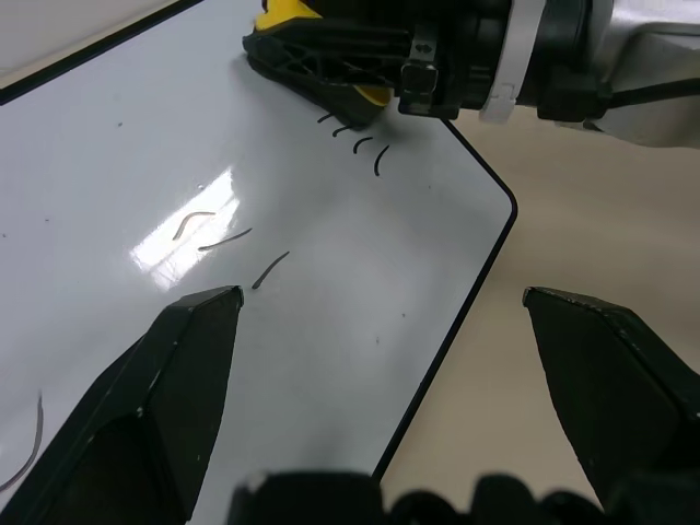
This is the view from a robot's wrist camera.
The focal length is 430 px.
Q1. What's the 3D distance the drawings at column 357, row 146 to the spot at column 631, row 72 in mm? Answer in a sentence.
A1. distance from the drawings at column 357, row 146 to the spot at column 631, row 72 is roughly 118 millimetres

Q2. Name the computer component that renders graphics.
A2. The graphics processing unit (GPU)

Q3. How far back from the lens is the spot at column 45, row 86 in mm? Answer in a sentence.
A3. The depth of the spot at column 45, row 86 is 156 millimetres.

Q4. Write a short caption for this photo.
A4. Gripper above a marked white board

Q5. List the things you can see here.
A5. There are dark gripper fingers, a white board with a black edge, short dark pen-like strokes, a black and yellow object, part of a mechanical arm and a beige surface.

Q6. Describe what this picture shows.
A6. A wrist camera view shows dark gripper fingers over a white board with a black edge and several short dark marks, with a black and yellow tool held by another mechanical arm at the top.

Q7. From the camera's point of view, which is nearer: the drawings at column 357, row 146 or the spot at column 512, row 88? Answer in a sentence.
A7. Between the drawings at column 357, row 146 and the spot at column 512, row 88, the one more in the foreground is the spot at column 512, row 88.

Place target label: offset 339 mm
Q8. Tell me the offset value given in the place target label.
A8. The place target label gives an offset of 339 mm.

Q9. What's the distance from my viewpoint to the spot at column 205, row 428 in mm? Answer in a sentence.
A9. Seen from the camera, the spot at column 205, row 428 lies at a depth of 78 millimetres.

